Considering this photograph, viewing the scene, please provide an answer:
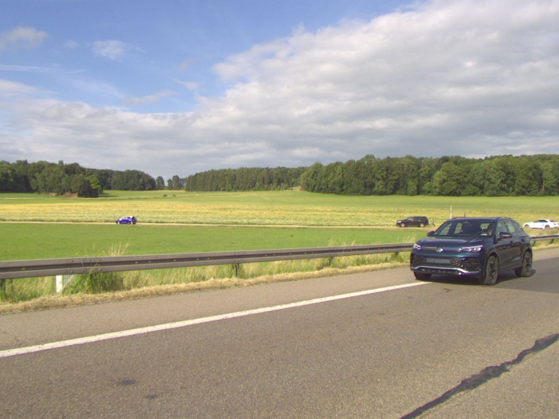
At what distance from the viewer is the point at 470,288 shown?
37.8ft

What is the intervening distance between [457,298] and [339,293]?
221cm

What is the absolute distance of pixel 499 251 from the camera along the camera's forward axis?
12.6 meters

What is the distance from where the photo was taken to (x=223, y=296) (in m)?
9.24

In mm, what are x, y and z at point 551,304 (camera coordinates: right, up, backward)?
(4810, -1644, -9426)

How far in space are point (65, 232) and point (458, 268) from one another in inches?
2447

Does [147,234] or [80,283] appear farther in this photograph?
[147,234]

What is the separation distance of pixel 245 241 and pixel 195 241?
551cm

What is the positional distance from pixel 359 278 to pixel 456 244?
96.3 inches

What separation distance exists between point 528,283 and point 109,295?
384 inches

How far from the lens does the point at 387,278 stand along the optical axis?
1304 centimetres

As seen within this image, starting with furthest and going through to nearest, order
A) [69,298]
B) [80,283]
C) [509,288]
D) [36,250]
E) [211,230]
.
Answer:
[211,230]
[36,250]
[509,288]
[80,283]
[69,298]

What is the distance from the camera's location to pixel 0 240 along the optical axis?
160 feet

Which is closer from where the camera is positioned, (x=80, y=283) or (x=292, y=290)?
(x=80, y=283)

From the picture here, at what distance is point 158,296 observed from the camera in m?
9.14

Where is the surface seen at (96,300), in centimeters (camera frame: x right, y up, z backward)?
(-335, -160, -832)

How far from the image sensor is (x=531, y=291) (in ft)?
36.1

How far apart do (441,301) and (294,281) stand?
3.55 meters

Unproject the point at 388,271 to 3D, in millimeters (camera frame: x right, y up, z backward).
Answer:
(3107, -1771, -14602)

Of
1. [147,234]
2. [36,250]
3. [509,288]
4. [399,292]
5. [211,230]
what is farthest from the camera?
[211,230]

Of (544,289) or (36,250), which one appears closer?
(544,289)

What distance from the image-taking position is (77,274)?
9.55m

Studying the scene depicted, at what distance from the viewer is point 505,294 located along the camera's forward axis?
1058cm
